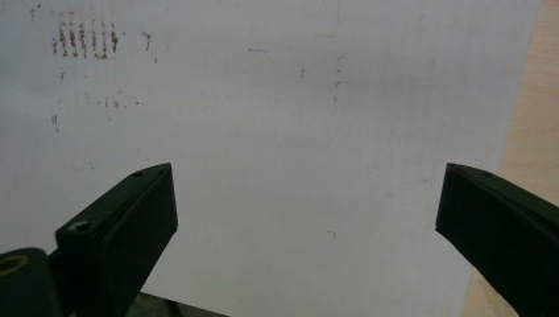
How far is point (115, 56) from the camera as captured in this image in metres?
0.248

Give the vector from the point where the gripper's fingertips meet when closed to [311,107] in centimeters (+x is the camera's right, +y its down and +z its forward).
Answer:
(1.6, -4.7, 10.4)

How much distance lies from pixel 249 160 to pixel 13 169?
263mm

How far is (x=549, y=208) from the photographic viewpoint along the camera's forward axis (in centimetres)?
6.8

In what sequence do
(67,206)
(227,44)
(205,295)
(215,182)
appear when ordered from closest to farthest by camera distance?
1. (227,44)
2. (215,182)
3. (205,295)
4. (67,206)

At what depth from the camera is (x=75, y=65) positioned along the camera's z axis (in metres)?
0.260

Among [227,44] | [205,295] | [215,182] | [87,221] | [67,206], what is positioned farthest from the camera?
[67,206]

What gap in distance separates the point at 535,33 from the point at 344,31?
124mm

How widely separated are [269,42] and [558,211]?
0.634 ft

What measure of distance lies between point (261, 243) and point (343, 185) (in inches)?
3.39

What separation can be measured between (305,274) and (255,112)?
14.0cm

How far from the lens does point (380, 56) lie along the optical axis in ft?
0.656

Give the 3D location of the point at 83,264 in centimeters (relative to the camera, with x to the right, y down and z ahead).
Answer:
(-4.0, 2.2, 5.8)

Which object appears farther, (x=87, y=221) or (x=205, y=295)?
(x=205, y=295)

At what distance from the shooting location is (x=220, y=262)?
0.846ft

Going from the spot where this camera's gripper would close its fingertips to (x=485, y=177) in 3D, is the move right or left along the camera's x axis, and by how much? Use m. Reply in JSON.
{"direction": "right", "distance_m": 0.051}

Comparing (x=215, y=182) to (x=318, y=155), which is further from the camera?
(x=215, y=182)

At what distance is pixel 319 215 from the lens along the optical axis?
0.229 metres

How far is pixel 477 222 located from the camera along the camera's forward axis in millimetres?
79

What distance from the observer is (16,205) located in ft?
1.007

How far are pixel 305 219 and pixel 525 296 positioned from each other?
0.171m

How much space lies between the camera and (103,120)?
0.262 metres

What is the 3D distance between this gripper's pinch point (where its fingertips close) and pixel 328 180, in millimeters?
115

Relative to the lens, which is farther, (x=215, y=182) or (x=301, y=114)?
(x=215, y=182)

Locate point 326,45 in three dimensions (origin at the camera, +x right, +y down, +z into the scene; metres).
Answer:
(0.035, -0.082, 0.207)

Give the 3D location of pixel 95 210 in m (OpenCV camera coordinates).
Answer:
(-0.043, 0.012, 0.067)

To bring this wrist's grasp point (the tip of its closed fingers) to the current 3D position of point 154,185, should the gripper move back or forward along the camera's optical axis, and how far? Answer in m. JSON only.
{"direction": "back", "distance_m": 0.031}
